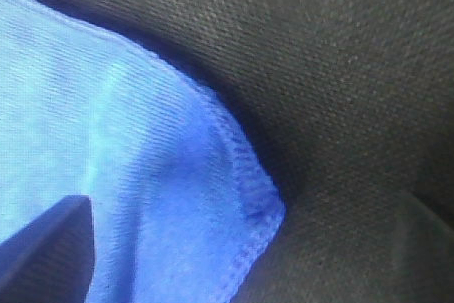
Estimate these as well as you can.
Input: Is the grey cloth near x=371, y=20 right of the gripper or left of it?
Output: right
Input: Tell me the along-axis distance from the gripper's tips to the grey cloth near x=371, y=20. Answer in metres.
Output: 0.008
